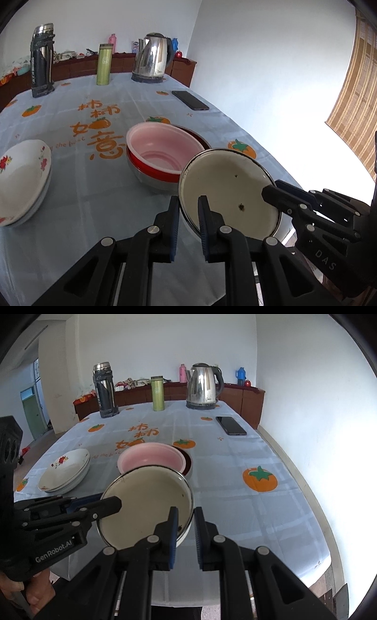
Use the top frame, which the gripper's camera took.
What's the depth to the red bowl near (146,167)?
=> 16.4 centimeters.
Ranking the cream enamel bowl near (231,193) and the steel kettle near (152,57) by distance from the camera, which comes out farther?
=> The steel kettle.
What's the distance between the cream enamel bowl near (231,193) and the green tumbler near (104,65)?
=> 64.0 centimeters.
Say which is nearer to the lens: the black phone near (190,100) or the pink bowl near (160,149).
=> The pink bowl.
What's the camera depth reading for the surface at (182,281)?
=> 12.8 centimeters.
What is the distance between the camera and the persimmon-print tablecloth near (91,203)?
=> 17.2 centimeters.
